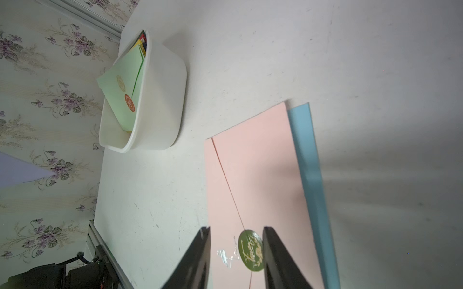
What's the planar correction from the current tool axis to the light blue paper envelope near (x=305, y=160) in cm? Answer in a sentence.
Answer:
Adjust 5 centimeters to the right and 2 centimeters up.
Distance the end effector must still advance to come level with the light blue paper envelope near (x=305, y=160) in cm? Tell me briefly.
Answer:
Something like 4 centimeters.
